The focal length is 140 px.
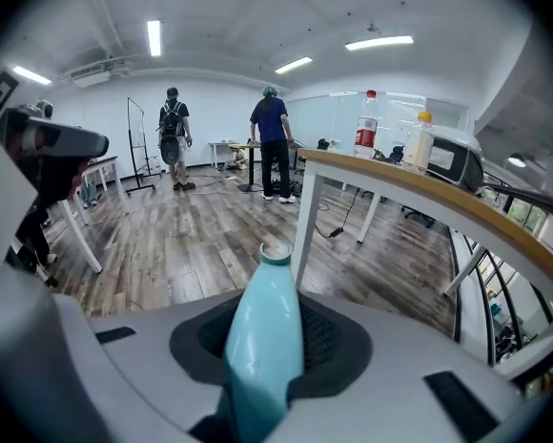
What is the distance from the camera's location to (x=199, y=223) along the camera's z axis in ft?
4.531

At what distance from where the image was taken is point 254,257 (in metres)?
1.047

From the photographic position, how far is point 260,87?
3.819m

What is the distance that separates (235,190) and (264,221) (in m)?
1.116

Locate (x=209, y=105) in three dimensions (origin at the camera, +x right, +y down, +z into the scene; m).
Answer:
(-1.986, -3.427, 3.332)

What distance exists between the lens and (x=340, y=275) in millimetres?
939

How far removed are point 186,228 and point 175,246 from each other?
0.276 meters

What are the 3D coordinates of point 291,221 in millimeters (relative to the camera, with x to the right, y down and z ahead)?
(161, -5, 1561)

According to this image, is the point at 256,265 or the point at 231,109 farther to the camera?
the point at 231,109

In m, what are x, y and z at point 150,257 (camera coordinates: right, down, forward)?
(-0.994, 0.287, 0.905)

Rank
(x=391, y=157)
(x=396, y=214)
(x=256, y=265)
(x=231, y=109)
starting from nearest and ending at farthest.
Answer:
(x=256, y=265) → (x=396, y=214) → (x=391, y=157) → (x=231, y=109)

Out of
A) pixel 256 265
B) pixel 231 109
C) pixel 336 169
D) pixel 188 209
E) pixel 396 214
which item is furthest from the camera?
pixel 231 109

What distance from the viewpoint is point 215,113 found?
354.6 centimetres

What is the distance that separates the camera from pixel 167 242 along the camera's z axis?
3.535 ft

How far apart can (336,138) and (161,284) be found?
4459 mm

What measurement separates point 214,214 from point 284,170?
3.379 feet

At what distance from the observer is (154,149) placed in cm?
306.1

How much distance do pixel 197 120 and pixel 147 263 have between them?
14.190ft

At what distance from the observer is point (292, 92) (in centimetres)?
404.4

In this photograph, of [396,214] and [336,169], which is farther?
[396,214]

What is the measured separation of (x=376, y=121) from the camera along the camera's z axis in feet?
1.129

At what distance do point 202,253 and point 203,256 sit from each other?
0.115 ft

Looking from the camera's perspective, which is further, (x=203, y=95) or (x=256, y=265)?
(x=203, y=95)
